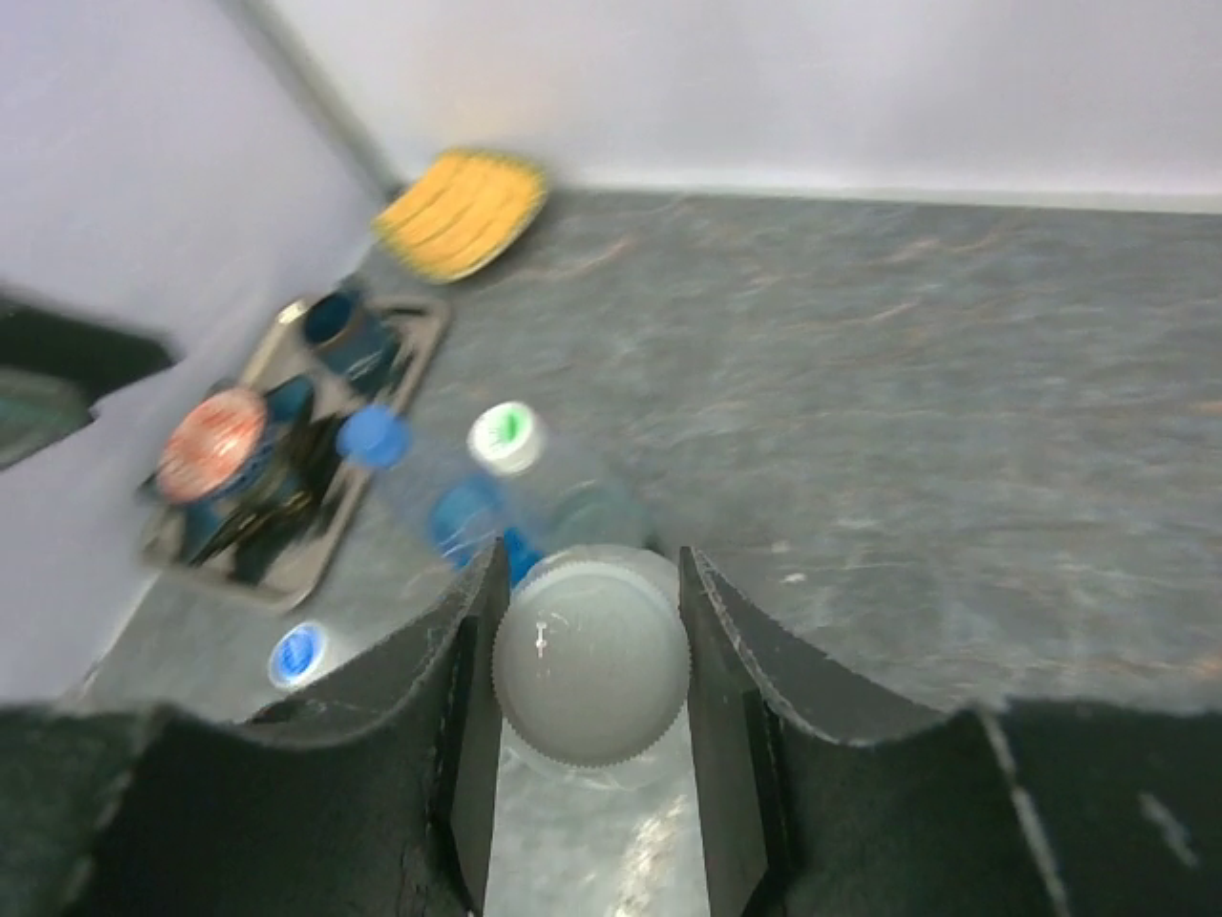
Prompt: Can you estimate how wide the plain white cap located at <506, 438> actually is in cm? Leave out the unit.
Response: 3.6

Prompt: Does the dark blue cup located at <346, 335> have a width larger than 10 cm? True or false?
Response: false

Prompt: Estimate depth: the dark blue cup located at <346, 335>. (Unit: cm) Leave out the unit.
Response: 72.6

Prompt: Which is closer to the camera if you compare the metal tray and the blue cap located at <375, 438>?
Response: blue cap

